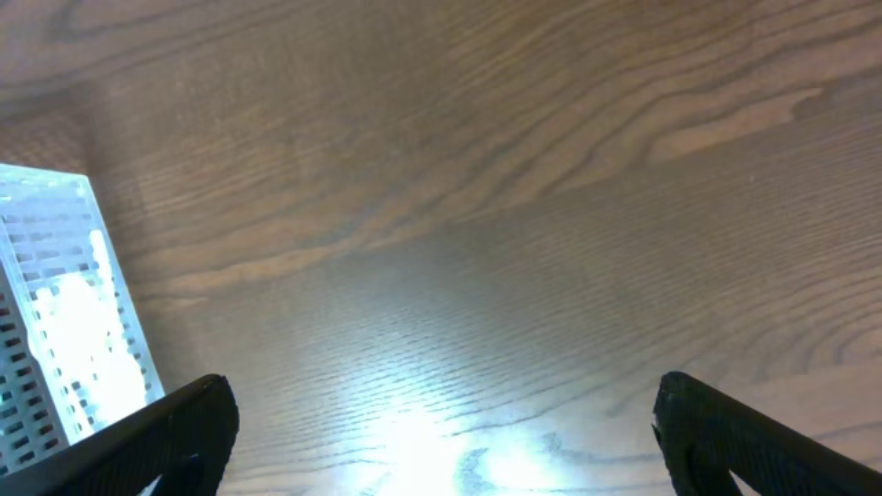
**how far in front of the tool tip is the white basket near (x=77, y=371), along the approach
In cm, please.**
~17.4 cm.

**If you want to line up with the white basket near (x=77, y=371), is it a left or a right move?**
Left.

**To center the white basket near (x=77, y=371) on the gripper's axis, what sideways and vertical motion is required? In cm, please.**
Left 25.5 cm, then down 13.9 cm.

